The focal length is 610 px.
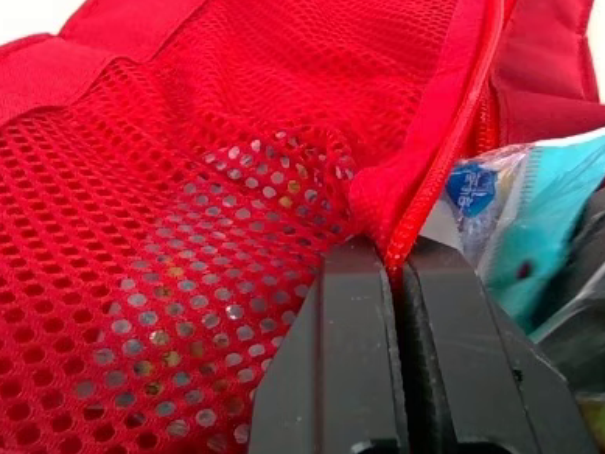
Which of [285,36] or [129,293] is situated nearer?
[129,293]

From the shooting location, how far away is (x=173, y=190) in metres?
0.125

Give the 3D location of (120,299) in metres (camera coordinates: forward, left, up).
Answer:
(0.102, 0.030, -0.012)

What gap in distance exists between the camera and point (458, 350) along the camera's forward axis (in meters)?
0.065

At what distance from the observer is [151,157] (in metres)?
0.134

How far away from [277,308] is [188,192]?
3.5cm

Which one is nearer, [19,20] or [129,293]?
[129,293]

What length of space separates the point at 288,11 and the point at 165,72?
3.8cm

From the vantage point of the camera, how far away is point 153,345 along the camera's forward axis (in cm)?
9.6

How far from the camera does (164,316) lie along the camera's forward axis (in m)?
0.100

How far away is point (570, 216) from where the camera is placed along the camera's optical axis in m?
0.100

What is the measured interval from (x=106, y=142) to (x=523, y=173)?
0.292 feet

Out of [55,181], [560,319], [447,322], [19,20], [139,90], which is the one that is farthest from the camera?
[19,20]

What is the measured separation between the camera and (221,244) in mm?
115

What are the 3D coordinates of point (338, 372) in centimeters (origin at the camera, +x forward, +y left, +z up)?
(6.1, -0.4, -1.4)

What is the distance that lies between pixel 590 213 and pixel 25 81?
134mm

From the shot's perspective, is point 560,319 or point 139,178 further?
point 139,178

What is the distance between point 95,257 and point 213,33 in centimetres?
8.8

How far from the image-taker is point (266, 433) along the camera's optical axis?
58 mm

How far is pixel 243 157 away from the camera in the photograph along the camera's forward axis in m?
0.132

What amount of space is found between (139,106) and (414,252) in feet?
0.304

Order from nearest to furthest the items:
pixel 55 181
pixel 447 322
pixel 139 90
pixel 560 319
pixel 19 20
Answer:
1. pixel 447 322
2. pixel 560 319
3. pixel 55 181
4. pixel 139 90
5. pixel 19 20

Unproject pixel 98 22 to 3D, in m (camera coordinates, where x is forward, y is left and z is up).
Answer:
(0.185, 0.062, 0.062)
